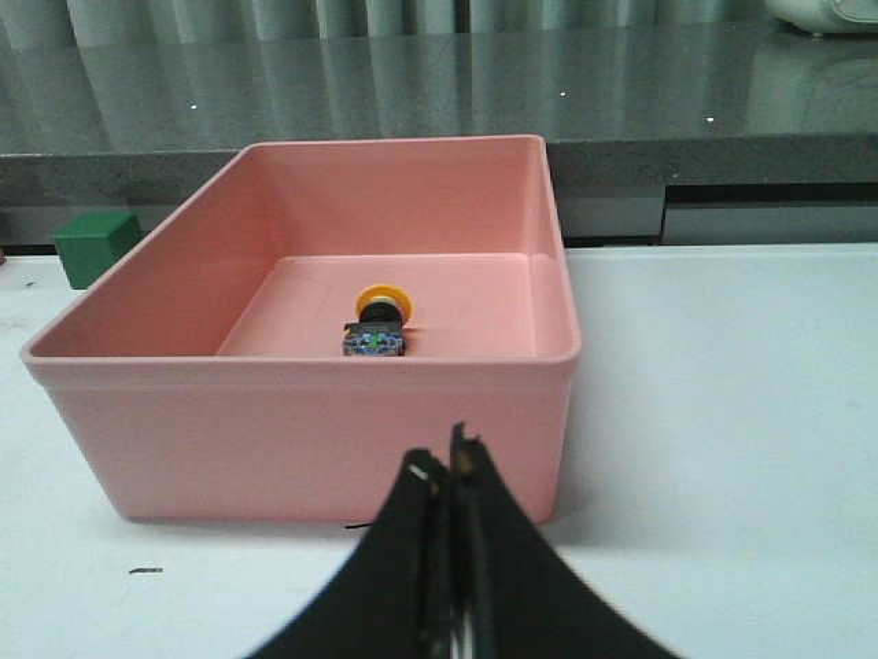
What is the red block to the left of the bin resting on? The block just left of the bin is green, not red, and it rests on the white table.
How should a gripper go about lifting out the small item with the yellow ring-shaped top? Come down from above the open bin, clear of its walls, and gently grip the item by its sides.
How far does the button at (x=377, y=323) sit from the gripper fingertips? About 31.9 cm
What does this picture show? A dark gripper points toward an open pink plastic bin holding a small yellow, black and blue part, on a white table with a green block to the left and a dark speckled counter behind.
